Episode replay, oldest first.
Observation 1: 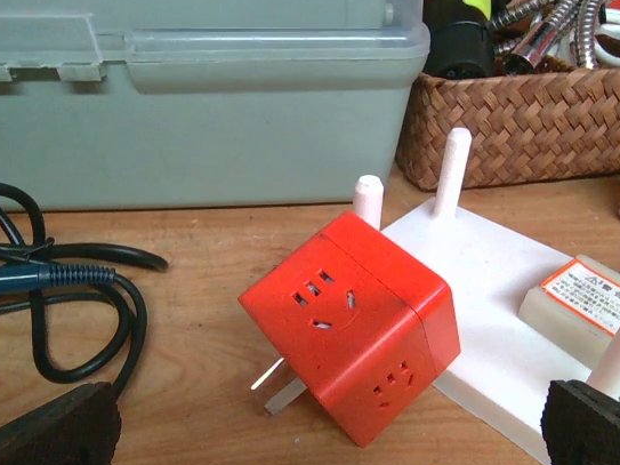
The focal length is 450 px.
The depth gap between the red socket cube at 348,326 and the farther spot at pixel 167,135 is 13 centimeters.
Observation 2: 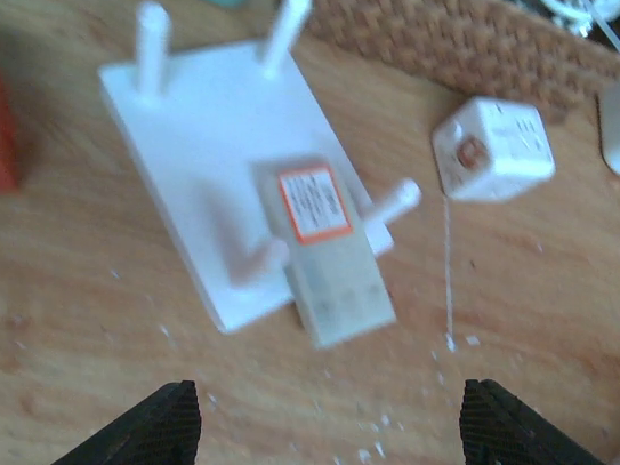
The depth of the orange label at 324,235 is 24 centimeters.
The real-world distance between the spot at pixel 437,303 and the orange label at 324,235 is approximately 11 centimeters.
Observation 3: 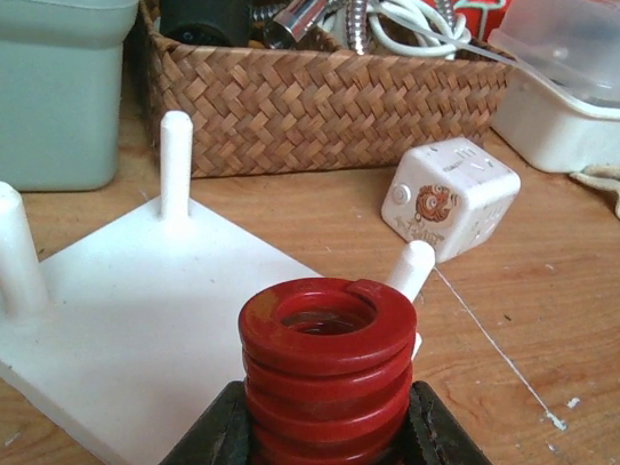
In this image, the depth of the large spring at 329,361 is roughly 7 centimeters.
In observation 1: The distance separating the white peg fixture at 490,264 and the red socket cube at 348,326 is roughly 13 centimeters.
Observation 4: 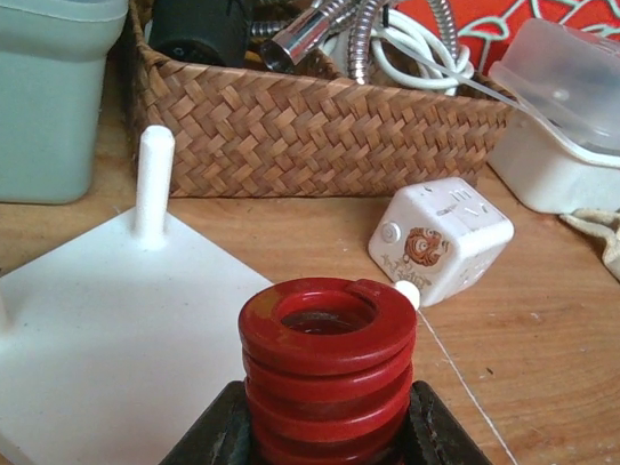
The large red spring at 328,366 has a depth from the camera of 6 centimeters.
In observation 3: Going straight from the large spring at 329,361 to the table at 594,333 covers 26 centimeters.
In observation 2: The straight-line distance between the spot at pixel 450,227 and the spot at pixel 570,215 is 14 centimeters.
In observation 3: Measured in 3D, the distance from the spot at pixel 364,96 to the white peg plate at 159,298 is 18 centimeters.
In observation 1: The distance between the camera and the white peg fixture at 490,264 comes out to 25 centimeters.
